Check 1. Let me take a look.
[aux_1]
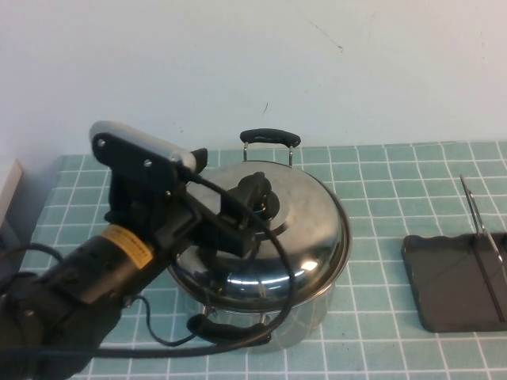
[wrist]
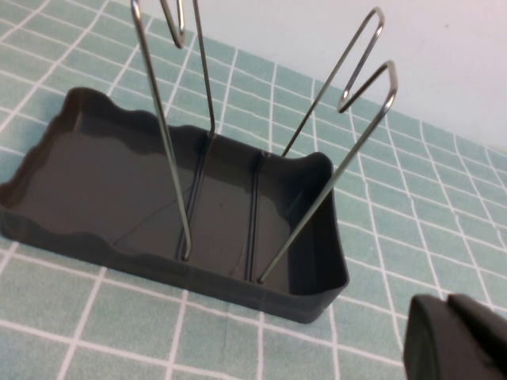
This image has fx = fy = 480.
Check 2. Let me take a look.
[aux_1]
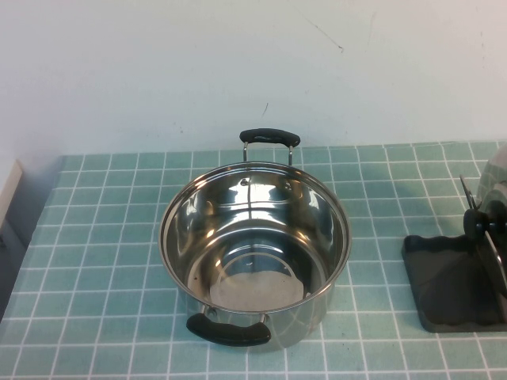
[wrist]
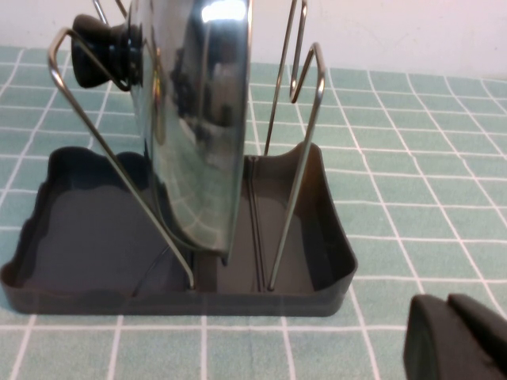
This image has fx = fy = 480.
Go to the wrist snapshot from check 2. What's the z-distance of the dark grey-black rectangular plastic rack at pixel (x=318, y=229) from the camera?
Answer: 37 cm
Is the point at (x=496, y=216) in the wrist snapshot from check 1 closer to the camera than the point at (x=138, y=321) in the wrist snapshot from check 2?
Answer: no
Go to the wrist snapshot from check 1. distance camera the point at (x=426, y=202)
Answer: 50 cm
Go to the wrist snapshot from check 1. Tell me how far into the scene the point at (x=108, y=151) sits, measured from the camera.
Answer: 36 cm
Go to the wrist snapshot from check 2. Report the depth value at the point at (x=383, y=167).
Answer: 46 cm
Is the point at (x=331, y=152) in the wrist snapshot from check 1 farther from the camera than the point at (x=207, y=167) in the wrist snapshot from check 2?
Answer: yes
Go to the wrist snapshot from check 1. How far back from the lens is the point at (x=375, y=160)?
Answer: 52 cm
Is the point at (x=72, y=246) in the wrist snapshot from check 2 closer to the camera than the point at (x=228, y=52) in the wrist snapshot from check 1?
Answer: yes
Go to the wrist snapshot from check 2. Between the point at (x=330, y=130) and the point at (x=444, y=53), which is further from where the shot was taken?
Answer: the point at (x=444, y=53)
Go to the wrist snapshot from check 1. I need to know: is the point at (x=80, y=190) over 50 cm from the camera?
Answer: no
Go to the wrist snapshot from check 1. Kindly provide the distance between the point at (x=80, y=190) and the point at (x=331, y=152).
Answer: 27 cm
